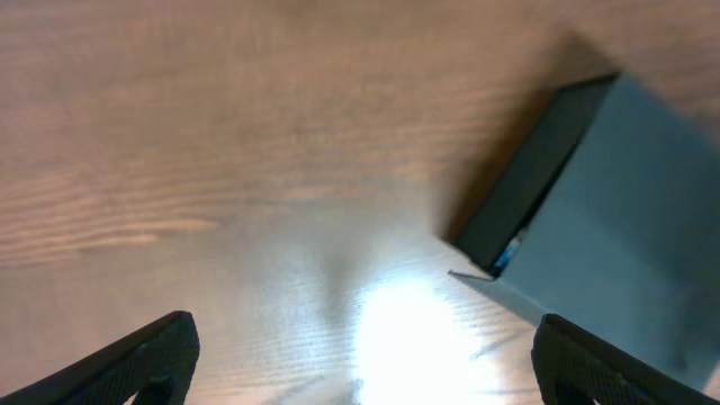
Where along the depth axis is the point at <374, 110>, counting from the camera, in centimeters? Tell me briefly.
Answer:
From where the picture was taken, the point at <374, 110> is about 34 centimeters away.
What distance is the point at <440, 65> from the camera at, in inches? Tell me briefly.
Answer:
From the viewpoint of this photo, the point at <440, 65> is 13 inches away.
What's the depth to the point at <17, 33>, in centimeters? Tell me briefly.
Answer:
From the viewpoint of this photo, the point at <17, 33> is 31 centimeters away.
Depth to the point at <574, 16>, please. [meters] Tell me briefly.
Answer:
The depth of the point at <574, 16> is 0.34 meters.
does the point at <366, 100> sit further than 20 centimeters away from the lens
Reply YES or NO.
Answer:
YES
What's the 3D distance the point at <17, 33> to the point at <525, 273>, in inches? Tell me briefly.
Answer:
distance from the point at <17, 33> to the point at <525, 273> is roughly 18 inches
